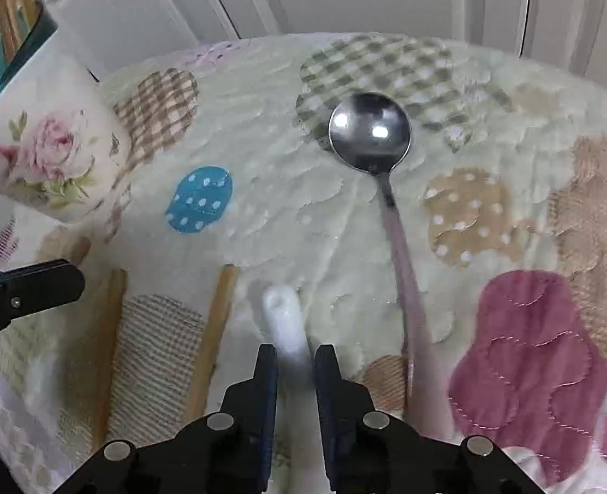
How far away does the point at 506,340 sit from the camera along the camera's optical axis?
0.109 metres

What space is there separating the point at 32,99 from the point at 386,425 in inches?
8.59

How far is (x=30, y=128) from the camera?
13.5 cm

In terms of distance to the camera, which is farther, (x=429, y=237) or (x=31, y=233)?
(x=31, y=233)

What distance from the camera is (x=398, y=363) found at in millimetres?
118

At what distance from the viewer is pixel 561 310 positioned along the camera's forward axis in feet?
0.347

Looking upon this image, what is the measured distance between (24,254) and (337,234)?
26.5cm

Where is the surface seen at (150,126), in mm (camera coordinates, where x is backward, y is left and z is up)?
(-224, 114, 93)

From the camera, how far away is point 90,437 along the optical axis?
135 millimetres

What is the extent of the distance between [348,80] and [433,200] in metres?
0.097

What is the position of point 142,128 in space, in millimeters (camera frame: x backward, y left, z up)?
(-227, 122, 94)

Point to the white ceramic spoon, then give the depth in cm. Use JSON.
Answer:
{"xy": [286, 321], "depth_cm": 13.5}

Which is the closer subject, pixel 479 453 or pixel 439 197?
pixel 479 453

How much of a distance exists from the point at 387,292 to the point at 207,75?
21.1 centimetres

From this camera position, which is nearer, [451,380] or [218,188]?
[451,380]

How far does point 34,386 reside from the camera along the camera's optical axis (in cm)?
15.8

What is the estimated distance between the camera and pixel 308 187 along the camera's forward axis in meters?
0.161

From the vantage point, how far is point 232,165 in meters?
0.181
